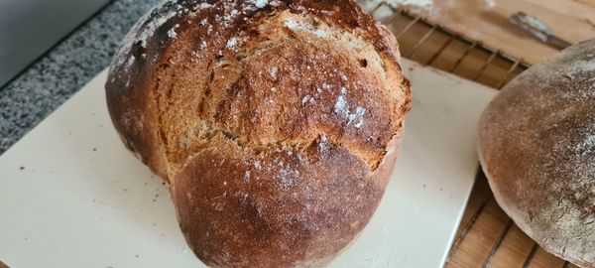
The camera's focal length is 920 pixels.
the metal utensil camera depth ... 948mm
